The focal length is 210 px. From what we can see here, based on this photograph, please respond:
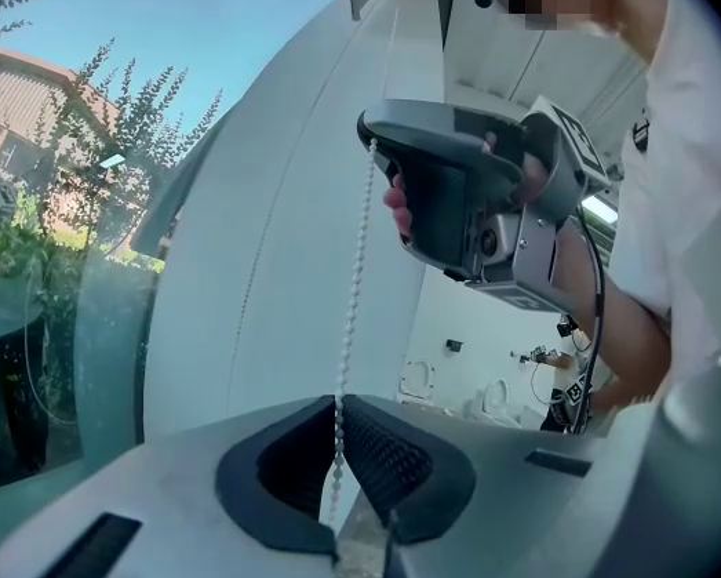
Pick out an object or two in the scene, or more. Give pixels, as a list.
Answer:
- window (13, 287)

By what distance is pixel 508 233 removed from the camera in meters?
0.107

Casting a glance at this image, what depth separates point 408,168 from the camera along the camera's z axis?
14.2cm

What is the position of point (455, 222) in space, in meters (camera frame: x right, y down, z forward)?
(0.072, -0.049, 0.150)

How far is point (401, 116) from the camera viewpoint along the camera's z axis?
0.103m

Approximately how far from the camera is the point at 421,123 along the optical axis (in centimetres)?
10.2

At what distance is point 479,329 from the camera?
246.8 cm

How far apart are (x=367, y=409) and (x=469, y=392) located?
2792 mm

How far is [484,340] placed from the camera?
7.961 ft

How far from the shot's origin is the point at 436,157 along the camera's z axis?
119 millimetres

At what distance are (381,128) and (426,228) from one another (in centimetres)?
7.5

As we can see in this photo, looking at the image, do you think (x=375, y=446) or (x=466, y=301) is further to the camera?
(x=466, y=301)

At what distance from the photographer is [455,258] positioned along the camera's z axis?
0.500 feet

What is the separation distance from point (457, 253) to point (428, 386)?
2.383 meters

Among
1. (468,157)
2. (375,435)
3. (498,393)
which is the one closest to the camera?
(375,435)

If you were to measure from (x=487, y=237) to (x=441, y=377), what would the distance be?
2.601m

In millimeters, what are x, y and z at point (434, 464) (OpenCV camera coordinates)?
(24, 51, 50)

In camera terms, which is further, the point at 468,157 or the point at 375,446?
the point at 468,157
